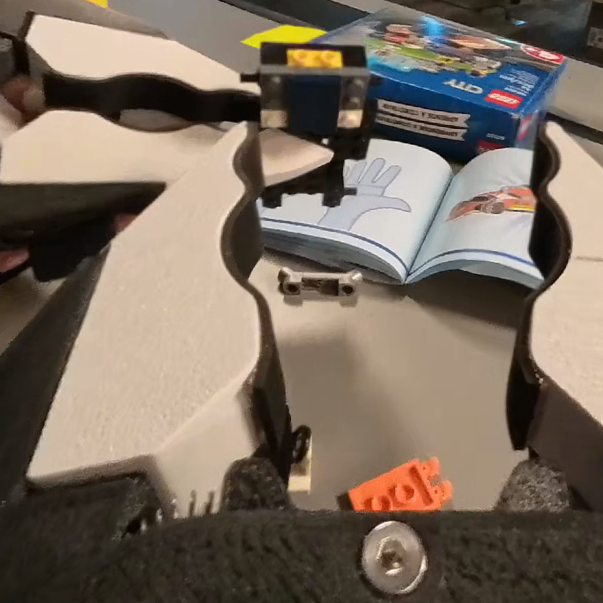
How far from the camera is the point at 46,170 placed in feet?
0.527

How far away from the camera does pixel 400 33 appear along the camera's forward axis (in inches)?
14.95

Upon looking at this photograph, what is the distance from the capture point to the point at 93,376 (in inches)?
3.20

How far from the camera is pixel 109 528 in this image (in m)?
0.067

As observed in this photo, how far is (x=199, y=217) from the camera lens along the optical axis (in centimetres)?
10.3

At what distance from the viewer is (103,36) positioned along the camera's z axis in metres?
0.180

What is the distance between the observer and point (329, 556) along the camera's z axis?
0.057m

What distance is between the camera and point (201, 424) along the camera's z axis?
0.242 ft
